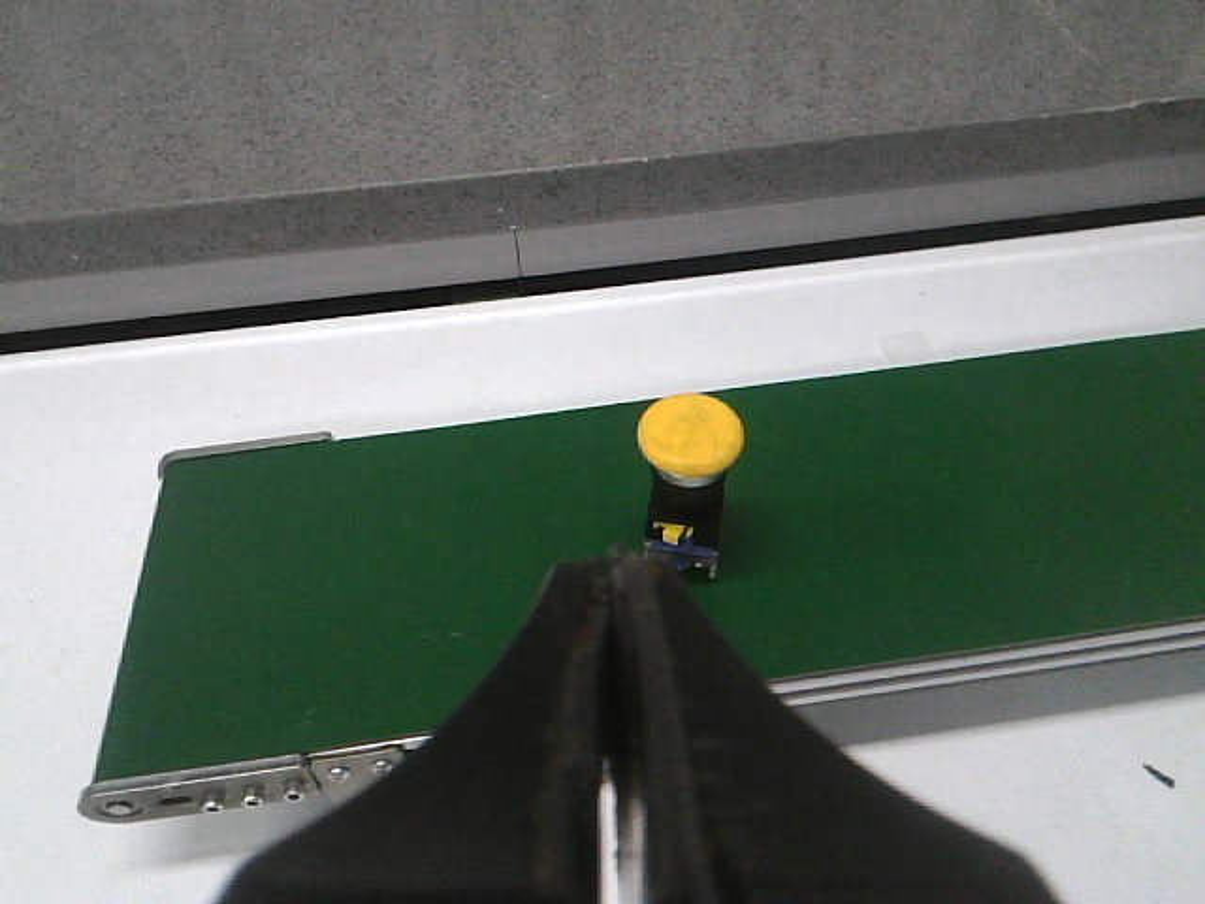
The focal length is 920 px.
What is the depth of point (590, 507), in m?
0.402
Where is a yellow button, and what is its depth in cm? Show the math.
Pixel: (688, 434)
Edges: (639, 435), (742, 435)
Span in the image = 742 − 639 = 103 px
Real span ≈ 3.7 cm
Distance = focal length × real span ÷ span in the image = 920 × 3.7 ÷ 103 = 33.0 cm
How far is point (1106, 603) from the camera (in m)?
0.362
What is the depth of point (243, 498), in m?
0.412
